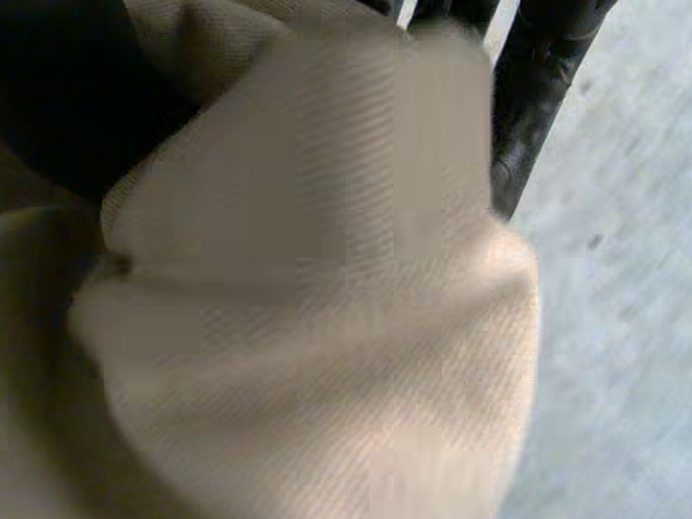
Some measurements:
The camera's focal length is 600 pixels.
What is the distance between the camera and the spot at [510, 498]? Depth: 487mm.
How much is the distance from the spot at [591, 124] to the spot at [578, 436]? ~257mm
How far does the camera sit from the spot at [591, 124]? The depth is 517mm.
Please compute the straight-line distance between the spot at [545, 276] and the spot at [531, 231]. My estimate is 38mm.
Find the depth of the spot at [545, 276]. Roughly 503mm.
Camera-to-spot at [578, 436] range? Close to 494mm.
